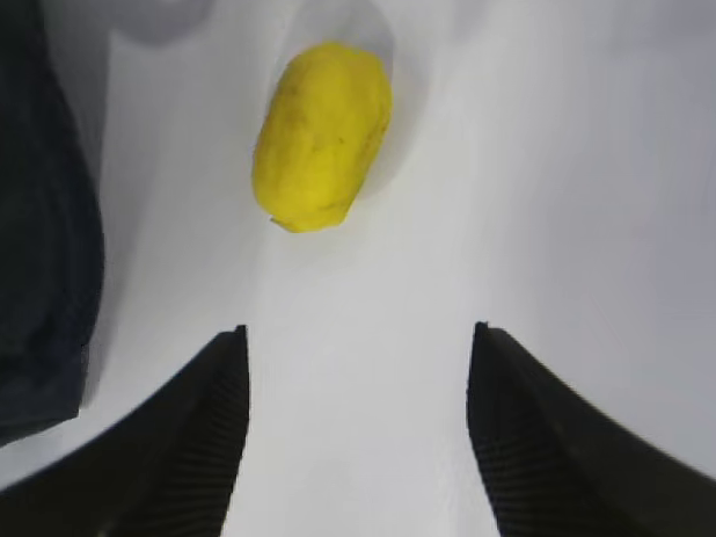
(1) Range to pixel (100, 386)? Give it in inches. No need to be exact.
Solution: I'd say 11 inches.
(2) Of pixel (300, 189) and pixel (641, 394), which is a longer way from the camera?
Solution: Pixel (641, 394) sits farther back.
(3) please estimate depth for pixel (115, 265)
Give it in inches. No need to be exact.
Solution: Its depth is about 10 inches.
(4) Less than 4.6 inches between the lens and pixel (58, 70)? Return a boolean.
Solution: False
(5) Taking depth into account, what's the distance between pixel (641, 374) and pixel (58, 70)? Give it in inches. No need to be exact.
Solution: Around 11 inches.
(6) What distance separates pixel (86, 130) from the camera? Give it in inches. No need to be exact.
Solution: About 10 inches from the camera.
